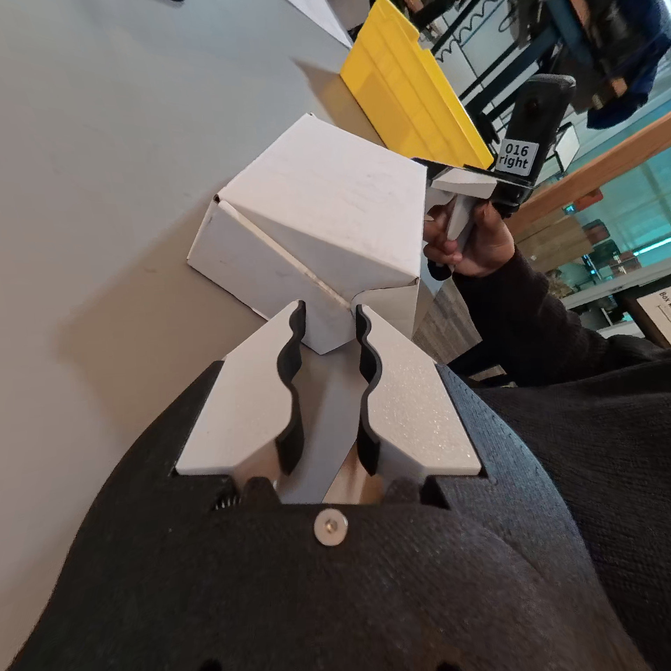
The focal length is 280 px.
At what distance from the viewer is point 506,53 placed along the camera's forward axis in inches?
91.56

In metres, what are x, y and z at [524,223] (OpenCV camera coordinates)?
(1.629, -0.961, 2.423)

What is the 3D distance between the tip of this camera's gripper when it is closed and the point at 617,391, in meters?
0.346

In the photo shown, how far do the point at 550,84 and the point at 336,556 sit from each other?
39.0 centimetres

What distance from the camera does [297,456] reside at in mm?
80

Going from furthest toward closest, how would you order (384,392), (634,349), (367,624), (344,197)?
(634,349), (344,197), (384,392), (367,624)

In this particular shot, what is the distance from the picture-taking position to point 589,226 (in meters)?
4.913

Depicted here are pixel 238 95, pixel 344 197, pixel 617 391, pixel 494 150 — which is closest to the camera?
pixel 344 197

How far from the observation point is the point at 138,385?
12.7 centimetres

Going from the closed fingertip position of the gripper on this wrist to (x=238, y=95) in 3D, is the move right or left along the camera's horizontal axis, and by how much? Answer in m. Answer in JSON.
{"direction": "left", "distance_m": 0.090}

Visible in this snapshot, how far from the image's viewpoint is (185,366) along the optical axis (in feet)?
0.470

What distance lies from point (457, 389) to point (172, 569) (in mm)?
77

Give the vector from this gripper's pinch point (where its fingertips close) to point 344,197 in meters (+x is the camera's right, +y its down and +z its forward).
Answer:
(0.005, -0.063, 0.005)

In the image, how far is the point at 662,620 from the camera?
162 millimetres

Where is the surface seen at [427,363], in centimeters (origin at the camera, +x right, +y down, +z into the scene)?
(3.1, 1.0, 9.5)

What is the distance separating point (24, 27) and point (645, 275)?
4.316 meters

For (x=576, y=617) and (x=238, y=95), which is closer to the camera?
(x=576, y=617)

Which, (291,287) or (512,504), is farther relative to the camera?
(291,287)

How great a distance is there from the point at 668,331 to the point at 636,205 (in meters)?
6.192

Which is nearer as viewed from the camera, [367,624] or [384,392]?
[367,624]

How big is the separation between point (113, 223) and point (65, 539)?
0.140 m

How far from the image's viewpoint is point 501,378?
515 millimetres

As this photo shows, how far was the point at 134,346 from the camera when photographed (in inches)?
5.19

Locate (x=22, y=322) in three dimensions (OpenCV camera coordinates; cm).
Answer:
(-12.3, -0.5, 11.0)

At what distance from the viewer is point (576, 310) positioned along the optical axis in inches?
184.73

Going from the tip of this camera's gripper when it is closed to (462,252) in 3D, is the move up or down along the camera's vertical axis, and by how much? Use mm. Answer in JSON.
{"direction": "up", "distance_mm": 87}

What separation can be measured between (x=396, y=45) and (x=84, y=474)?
58.2cm
